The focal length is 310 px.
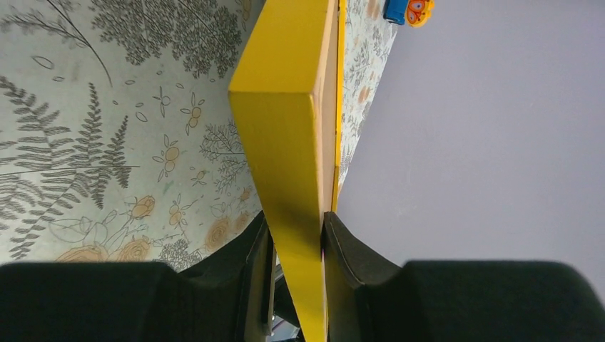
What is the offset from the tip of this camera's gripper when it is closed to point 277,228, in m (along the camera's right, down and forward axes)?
(-0.008, 0.001, -0.035)

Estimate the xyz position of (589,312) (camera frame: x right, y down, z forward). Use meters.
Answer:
(0.028, 0.014, 0.030)

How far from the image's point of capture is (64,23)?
141 millimetres

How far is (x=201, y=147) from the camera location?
25.6cm

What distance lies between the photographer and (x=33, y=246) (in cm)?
16.4

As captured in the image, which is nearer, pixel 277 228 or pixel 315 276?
pixel 277 228

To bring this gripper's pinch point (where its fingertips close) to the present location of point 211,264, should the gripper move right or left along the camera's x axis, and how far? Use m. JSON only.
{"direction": "left", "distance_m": 0.022}

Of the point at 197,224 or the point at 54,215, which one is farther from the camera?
the point at 197,224

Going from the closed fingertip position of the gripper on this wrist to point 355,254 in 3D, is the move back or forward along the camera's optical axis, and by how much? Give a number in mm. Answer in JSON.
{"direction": "back", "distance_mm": 61}

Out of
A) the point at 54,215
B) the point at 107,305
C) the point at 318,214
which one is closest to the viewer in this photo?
the point at 107,305

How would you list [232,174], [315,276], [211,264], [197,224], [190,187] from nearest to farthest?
1. [211,264]
2. [315,276]
3. [190,187]
4. [197,224]
5. [232,174]

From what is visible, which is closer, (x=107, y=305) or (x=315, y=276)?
(x=107, y=305)

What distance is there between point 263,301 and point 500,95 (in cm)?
79.8

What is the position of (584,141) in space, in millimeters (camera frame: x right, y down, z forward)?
(604, -71, 653)

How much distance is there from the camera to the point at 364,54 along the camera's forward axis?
0.561 m

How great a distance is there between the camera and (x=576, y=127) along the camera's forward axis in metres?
0.656

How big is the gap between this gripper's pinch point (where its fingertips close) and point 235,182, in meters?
0.187

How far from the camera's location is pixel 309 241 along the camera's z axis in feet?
0.398

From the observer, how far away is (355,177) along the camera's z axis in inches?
32.99

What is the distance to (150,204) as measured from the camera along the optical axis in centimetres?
22.7

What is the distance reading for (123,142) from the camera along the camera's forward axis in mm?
189

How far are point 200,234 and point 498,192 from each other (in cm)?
70.0

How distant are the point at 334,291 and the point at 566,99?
32.57 inches

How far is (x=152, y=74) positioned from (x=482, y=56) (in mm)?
760

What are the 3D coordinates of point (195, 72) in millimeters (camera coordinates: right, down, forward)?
(-79, -74, 221)

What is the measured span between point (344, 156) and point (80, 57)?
0.577 m

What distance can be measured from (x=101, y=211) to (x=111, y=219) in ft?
0.034
